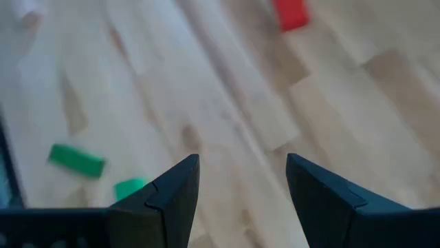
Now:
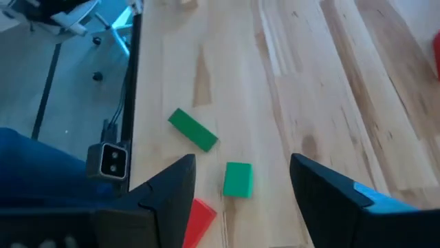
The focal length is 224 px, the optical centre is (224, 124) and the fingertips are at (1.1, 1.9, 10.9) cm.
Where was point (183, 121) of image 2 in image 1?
[66, 154]
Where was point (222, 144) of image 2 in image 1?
[112, 165]
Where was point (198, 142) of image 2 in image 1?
[88, 171]
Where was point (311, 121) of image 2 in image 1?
[184, 111]
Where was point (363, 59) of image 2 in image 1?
[222, 39]
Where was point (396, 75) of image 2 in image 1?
[248, 40]
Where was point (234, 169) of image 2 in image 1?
[125, 189]
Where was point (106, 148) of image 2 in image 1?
out of view
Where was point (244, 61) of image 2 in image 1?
[106, 68]
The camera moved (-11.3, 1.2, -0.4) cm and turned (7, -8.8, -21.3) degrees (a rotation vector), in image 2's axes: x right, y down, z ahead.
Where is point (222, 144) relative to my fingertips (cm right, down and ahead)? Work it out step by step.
Same point in image 1: (112, 165)
Lens distortion: small
With the camera's turn undone = (112, 165) rotated by (-7, 8.8, 21.3) degrees = (138, 154)
Disparity in x = 138 − 222 = -84 px
Pixels from centre = 138 − 224 = -86 px
Depth = (focal length × move right − pixels from centre × move ahead) / disparity = (224 × (-11.3) − (-86) × (-0.4)) / (-84) = (-2531.2 − 34.4) / (-84) = -2565.6 / (-84) = 30.5 cm
Right of the camera = (x − centre x) × depth / focal length = (222 − 224) × 30.5 / 224 = -0.3 cm
Down from the camera = (y − centre y) × depth / focal length = (144 − 124) × 30.5 / 224 = 2.7 cm
Offset = (right, down, depth) − fingertips = (-0.3, 2.7, 30.5) − (1.1, 1.9, 10.9) = (-1.4, 0.8, 19.6) cm
Between the fingers? no
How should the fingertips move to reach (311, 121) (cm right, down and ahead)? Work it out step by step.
Same point in image 1: (184, 111)
Lens distortion: small
With the camera's turn undone = (184, 111) rotated by (-7, 8.8, 21.3) degrees = (220, 131)
Disparity in x = 220 − 311 = -91 px
Pixels from centre = 220 − 224 = -4 px
Depth = (focal length × move right − pixels from centre × move ahead) / disparity = (224 × (-11.3) − (-4) × (-0.4)) / (-91) = (-2531.2 − 1.6) / (-91) = -2532.8 / (-91) = 27.8 cm
Right of the camera = (x − centre x) × depth / focal length = (311 − 224) × 27.8 / 224 = 10.8 cm
Down from the camera = (y − centre y) × depth / focal length = (121 − 124) × 27.8 / 224 = -0.4 cm
Offset = (right, down, depth) − fingertips = (10.8, -0.4, 27.8) − (1.1, 1.9, 10.9) = (9.7, -2.3, 16.9) cm
Between the fingers? no
